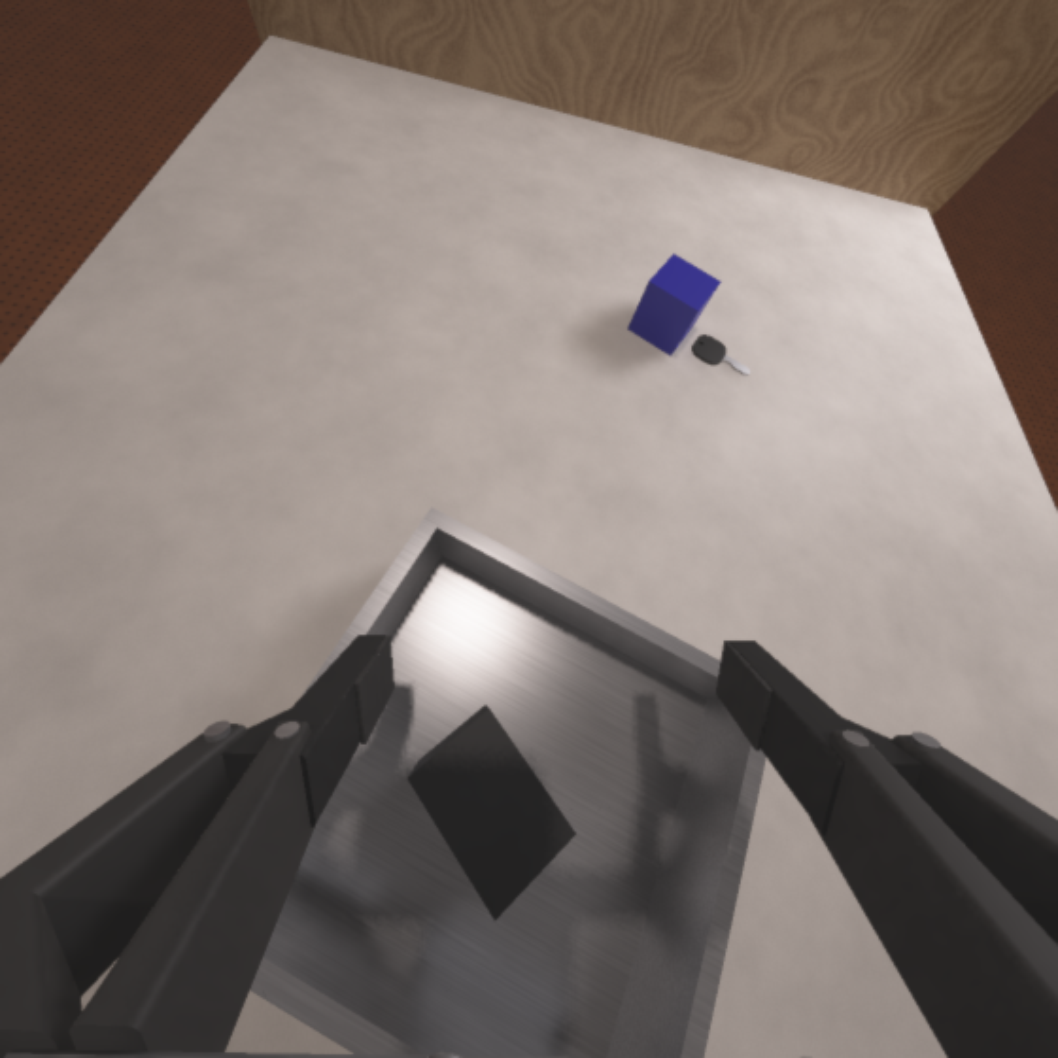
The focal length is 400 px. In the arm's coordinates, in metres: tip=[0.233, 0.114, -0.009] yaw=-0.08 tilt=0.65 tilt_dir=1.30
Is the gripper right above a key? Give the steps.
Key: at (715, 354)
Where the gripper would land, going straight down: (523, 672)
Gap right in the picture ≈ 0.149 m
Gap up in the picture ≈ 0.240 m
Picture right, in the arm's axes = (cos(yaw), sin(yaw)) = (cos(-0.08), sin(-0.08)) = (0.997, -0.080)
Picture up, in the arm's axes = (-sin(yaw), cos(yaw)) = (0.080, 0.997)
Move = gap right × picture right + gap up × picture up = 0.149 × (0.997, -0.080) + 0.240 × (0.080, 0.997) = (0.168, 0.227) m
Goal = tip + move = (0.233, 0.114) + (0.168, 0.227) = (0.401, 0.341) m
Length of the move = √(0.168² + 0.227²) = 0.282 m
Lined up (within 0.02 m)? 0.282 ≥ 0.02, so no
